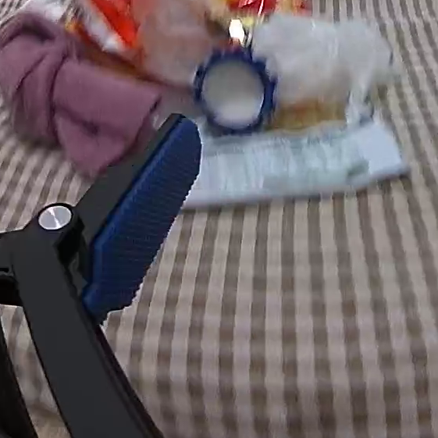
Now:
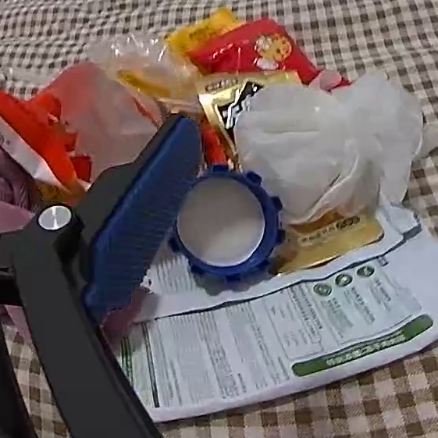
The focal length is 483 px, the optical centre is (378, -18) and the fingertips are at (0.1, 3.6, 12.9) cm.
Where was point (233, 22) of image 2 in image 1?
out of view
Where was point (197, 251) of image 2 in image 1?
[214, 109]
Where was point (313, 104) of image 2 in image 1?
[311, 25]
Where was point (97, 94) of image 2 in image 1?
[156, 3]
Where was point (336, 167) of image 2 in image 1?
[321, 69]
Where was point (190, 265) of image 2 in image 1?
[206, 119]
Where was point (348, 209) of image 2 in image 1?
[326, 101]
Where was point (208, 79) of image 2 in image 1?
[237, 13]
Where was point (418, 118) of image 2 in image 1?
[387, 51]
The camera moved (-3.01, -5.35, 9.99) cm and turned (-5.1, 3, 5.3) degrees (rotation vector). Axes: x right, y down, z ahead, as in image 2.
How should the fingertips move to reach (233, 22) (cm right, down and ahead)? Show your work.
In image 1: out of view, so can't triangulate
Depth by eye ≈ 33.8 cm
Right of the camera ≈ -10.6 cm
Down from the camera ≈ 2.9 cm
From the fingertips = (right, down, depth) − fingertips = (-10.6, 2.9, 33.8) − (0.1, 3.6, 12.9) = (-10.7, -0.7, 20.9) cm
Would the fingertips close on that exact spot? no
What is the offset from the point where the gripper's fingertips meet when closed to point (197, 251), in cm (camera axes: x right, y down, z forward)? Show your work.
In image 1: (214, 109)
Lens distortion: too large to triangulate
Depth by eye ≈ 17.2 cm
Right of the camera ≈ -7.7 cm
Down from the camera ≈ 11.5 cm
From the fingertips = (right, down, depth) − fingertips = (-7.7, 11.5, 17.2) − (0.1, 3.6, 12.9) = (-7.8, 7.9, 4.3) cm
Would the fingertips close on that exact spot? no
